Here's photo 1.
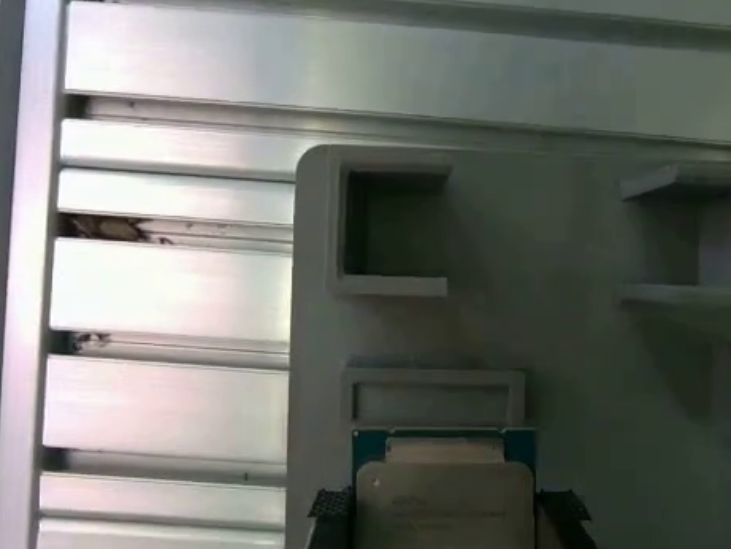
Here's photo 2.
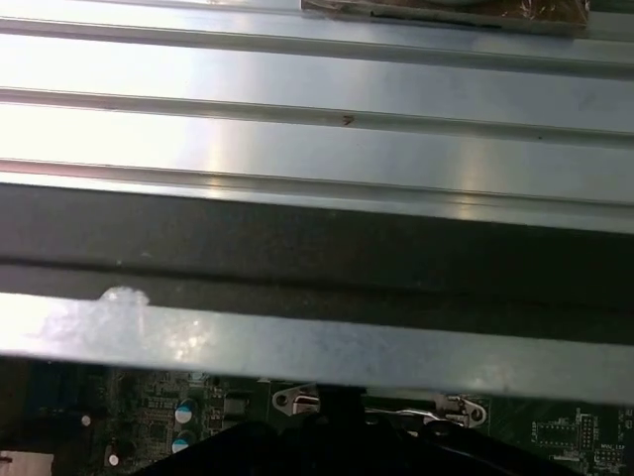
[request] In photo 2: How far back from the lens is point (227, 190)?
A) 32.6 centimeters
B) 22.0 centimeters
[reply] B
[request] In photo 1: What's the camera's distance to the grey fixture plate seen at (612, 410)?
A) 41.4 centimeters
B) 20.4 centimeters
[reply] B
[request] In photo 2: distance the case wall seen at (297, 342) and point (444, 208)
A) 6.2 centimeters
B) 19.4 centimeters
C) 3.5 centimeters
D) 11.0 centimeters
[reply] B
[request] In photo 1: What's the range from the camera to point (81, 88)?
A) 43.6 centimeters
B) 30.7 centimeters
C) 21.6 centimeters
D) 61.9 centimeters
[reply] C
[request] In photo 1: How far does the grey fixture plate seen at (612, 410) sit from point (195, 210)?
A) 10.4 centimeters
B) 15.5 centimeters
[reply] B
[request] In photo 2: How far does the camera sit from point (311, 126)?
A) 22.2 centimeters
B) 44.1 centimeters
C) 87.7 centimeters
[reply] A
